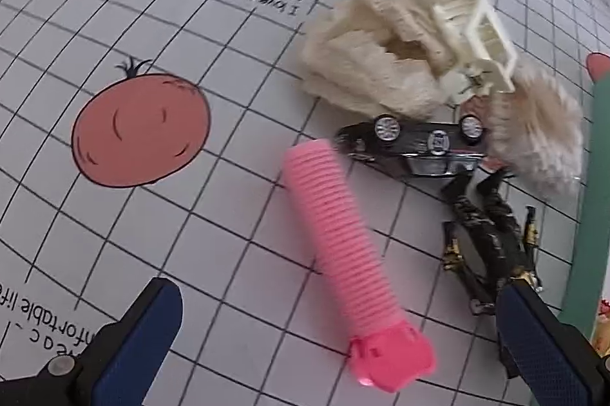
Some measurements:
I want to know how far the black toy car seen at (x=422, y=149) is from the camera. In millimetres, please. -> 173 mm.
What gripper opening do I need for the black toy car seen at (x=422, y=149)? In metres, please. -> 0.024 m.
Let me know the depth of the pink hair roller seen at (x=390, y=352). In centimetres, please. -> 13.8 cm.
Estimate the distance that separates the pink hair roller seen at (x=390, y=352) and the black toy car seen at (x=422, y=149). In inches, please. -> 3.5 in.
